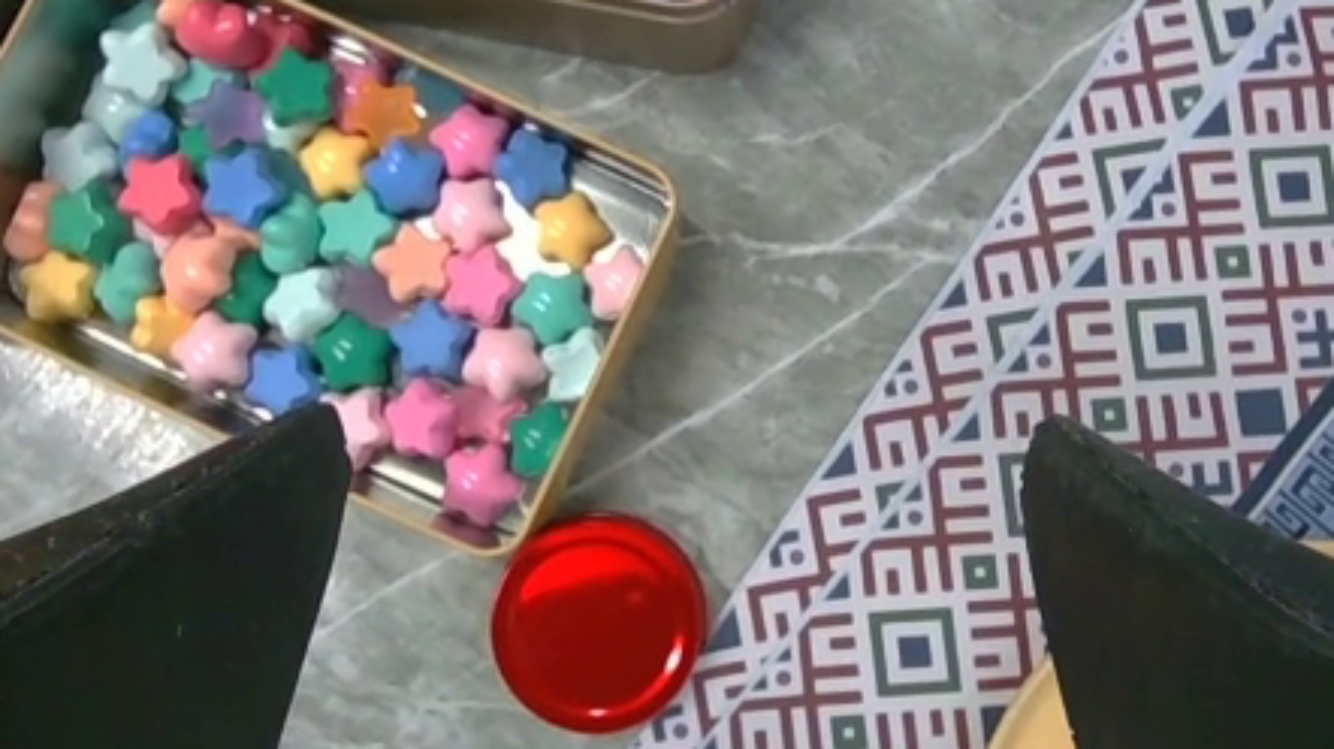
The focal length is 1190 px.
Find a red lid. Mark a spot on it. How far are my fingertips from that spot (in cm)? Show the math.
Where the fingertips would meet: at (674, 441), depth ~ 14.9 cm
Red lid: at (596, 608), depth ~ 34.8 cm
Forward = object depth - fingertip depth = 34.8 - 14.9 = 19.9 cm
Right of the fingertips ~ -3.0 cm
Down from the fingertips ~ 7.4 cm
Total distance = sqrt(forward**2 + right**2 + down**2) = sqrt(19.9**2 + (-3.0)**2 + 7.4**2) = 21.4 cm
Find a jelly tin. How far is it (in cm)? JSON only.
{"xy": [321, 170], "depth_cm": 35.5}
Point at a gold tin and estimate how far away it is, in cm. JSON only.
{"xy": [34, 89], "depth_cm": 34.5}
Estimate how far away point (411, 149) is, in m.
0.355
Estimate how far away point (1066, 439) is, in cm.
13.4
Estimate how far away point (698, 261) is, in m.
0.369
